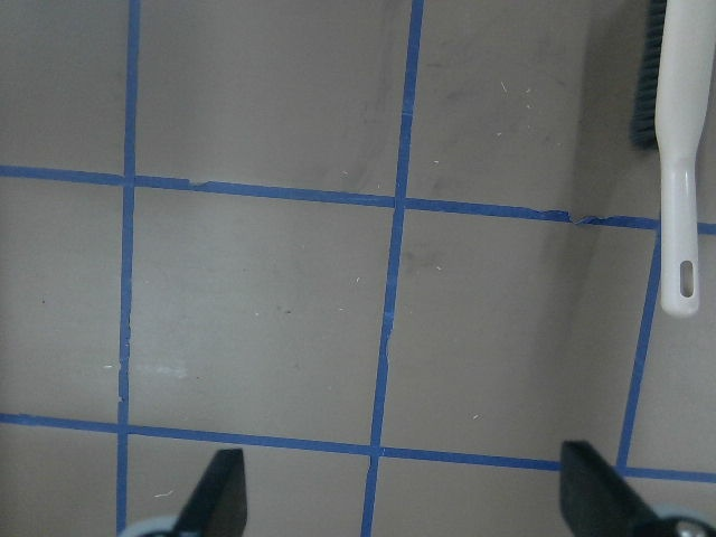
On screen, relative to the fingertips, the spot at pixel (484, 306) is higher.
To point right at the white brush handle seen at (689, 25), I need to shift 0.232 m to the right and 0.216 m up.
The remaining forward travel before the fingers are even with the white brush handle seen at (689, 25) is 0.250 m.
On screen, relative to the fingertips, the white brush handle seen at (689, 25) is higher.
